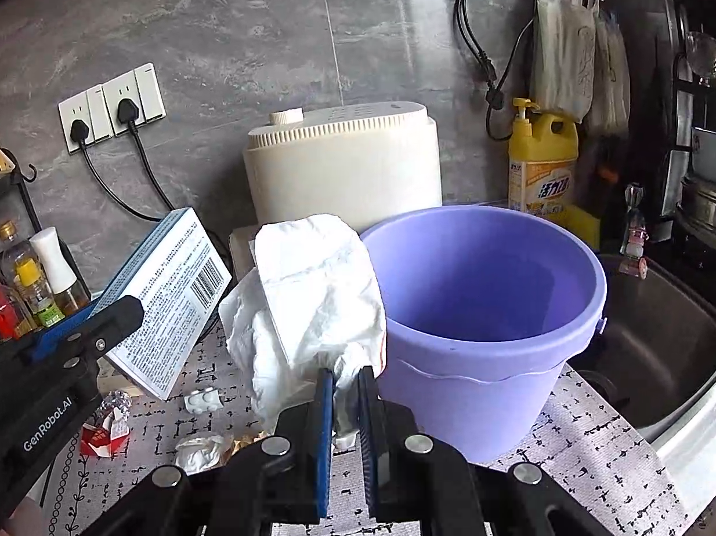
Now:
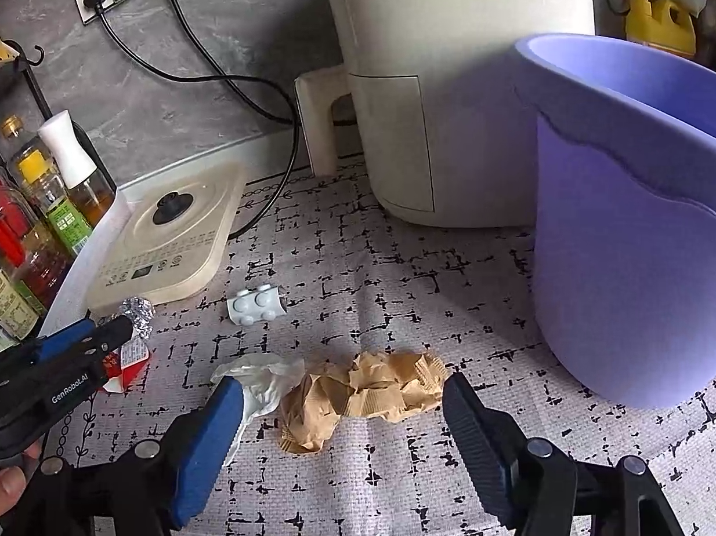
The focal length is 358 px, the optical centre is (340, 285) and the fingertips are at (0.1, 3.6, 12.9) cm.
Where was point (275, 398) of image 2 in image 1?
[217, 456]
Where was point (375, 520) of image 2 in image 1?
[278, 528]
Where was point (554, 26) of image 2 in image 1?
[403, 207]
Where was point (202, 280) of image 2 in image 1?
[165, 381]
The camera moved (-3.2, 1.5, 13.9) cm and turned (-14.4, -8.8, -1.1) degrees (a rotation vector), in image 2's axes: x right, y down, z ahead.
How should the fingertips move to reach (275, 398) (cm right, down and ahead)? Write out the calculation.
Match in image 1: (217, 456)
Lens distortion: too large to triangulate
Depth by eye ≈ 18.3 cm
Right of the camera ≈ -3.5 cm
Down from the camera ≈ 6.1 cm
From the fingertips = (right, down, depth) − fingertips = (-3.5, 6.1, 18.3) − (0.1, 3.6, 12.9) = (-3.6, 2.5, 5.4) cm
If I closed now, would that point be between the fingertips? no
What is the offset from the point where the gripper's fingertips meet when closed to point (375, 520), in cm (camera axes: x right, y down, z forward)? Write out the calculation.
Match in image 1: (278, 528)
Lens distortion: too large to triangulate
Depth by eye ≈ 15.4 cm
Right of the camera ≈ 1.8 cm
Down from the camera ≈ 12.1 cm
From the fingertips = (right, down, depth) − fingertips = (1.8, 12.1, 15.4) − (0.1, 3.6, 12.9) = (1.7, 8.5, 2.5) cm
If I closed now, would that point be between the fingertips? no
